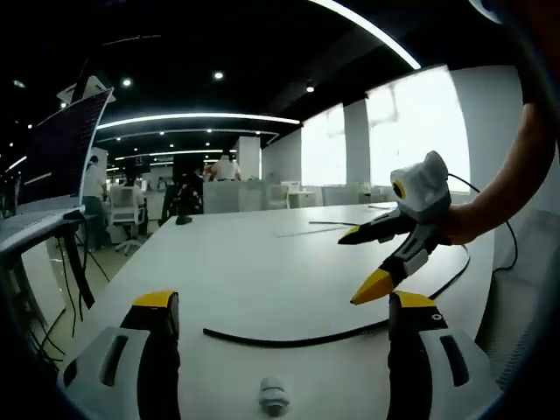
Q: Judge whether the point at (168, 138) lies more than 9.8 metres away from the camera. True or false?
A: False
Q: Is the point at (346, 199) less than 4 metres from the camera? True or false?
A: True
Q: How far does the point at (302, 94) lie from the point of view of this shot? Tell me briefly.
A: 3.66 metres, roughly.
Q: From the camera's point of view, is the point at (326, 129) more than 9.7 metres away? True or false?
A: False
Q: Nearer to camera: the point at (186, 269), or the point at (143, 291)? Tell me briefly.
A: The point at (143, 291), it seems.
Q: Estimate depth: the point at (218, 313). Tell me briefly.
A: Roughly 0.22 metres from the viewpoint.
Q: What's the length of the vector from the point at (302, 94) to the point at (346, 199)? Tell me briefly.
A: Estimated: 2.61 metres.
